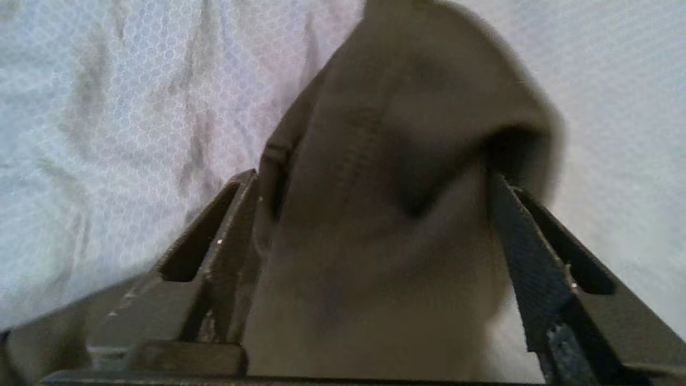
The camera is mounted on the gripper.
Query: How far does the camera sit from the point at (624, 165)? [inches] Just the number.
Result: 9.4
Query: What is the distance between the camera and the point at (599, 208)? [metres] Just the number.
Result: 0.234
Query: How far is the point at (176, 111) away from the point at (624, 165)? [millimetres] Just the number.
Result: 313
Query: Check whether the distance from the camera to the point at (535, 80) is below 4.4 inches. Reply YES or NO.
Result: NO
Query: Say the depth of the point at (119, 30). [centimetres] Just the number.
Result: 23.3
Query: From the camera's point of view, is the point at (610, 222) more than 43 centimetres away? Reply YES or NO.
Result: NO
